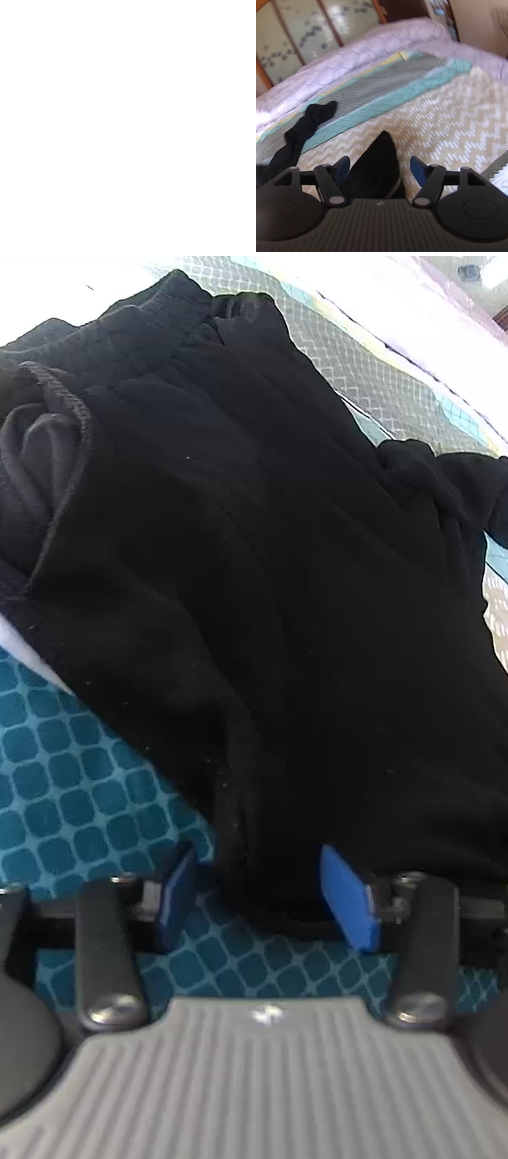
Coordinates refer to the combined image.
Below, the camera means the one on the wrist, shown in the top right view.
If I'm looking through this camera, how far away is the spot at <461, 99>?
26.9 centimetres
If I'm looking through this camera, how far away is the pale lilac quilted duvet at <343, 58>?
75.3 centimetres
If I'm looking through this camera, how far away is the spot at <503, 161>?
14.6 centimetres
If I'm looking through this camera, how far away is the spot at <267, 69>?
159.2 centimetres
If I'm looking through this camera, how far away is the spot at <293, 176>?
7.2 centimetres
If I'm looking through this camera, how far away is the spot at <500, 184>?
13.0 centimetres
